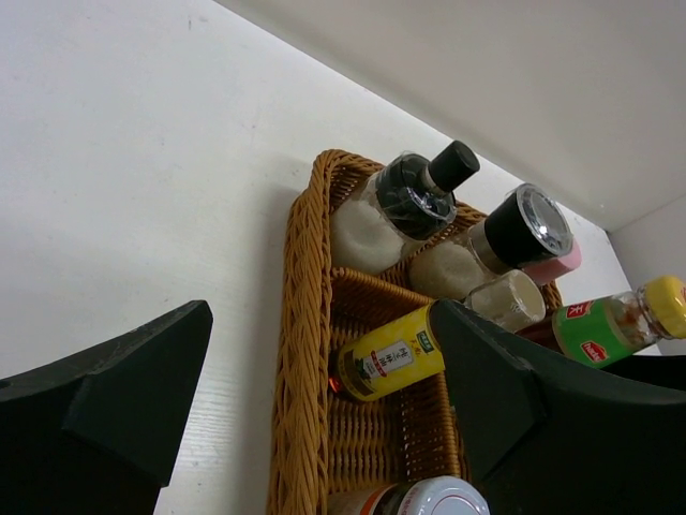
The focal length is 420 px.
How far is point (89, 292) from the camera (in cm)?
24.8
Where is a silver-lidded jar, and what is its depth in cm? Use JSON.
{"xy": [527, 231], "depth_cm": 29.6}
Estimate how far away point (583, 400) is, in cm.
6.2
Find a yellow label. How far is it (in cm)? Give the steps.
Position in the image: (399, 354)
Endpoints: (379, 328), (404, 386)
Size in pixels = sqrt((404 - 379)^2 + (386 - 328)^2) = 63 px
Real size: about 3.9 cm
Depth = focal length * real size / size in pixels = 420 * 3.9 / 63 = 26.0 cm
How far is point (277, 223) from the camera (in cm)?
35.5
